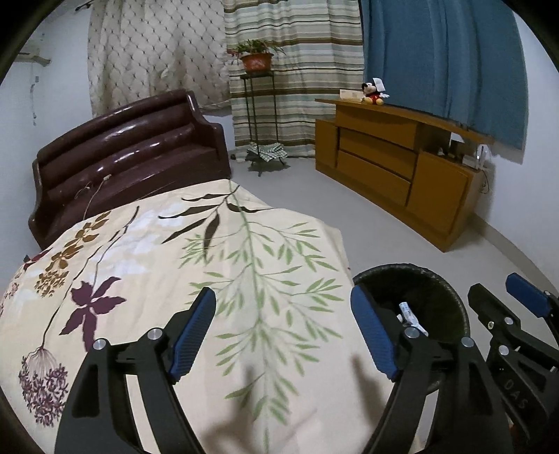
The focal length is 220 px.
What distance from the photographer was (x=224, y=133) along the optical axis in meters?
2.17

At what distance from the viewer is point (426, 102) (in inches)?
42.62

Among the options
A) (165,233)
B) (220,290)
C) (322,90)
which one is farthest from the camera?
(322,90)

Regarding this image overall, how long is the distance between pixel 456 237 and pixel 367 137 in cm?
87.3

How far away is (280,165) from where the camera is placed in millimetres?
2081

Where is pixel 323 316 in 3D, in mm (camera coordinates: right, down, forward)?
(36, 72, 178)

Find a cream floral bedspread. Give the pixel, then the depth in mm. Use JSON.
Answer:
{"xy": [175, 251], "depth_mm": 260}

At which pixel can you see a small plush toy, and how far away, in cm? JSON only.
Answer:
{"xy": [372, 93], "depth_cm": 116.8}

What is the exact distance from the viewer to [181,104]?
173.5 cm

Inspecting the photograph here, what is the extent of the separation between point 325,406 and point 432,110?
1.76m

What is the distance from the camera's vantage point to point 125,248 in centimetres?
27.1

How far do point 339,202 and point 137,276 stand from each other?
1400mm

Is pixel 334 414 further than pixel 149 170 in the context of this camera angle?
No

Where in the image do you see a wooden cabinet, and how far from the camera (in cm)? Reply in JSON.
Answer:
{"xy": [395, 164], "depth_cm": 111.4}

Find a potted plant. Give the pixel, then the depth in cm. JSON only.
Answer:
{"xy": [257, 58], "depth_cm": 131.3}

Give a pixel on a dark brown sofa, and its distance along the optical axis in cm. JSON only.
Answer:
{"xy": [129, 147], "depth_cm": 154.3}

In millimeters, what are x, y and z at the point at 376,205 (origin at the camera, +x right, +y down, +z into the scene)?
(660, -208, 1409)

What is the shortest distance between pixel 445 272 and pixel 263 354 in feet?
3.76

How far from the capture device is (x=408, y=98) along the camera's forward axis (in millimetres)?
1195

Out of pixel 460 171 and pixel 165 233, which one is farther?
pixel 460 171

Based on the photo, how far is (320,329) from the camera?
16.9cm

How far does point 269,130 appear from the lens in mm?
1949
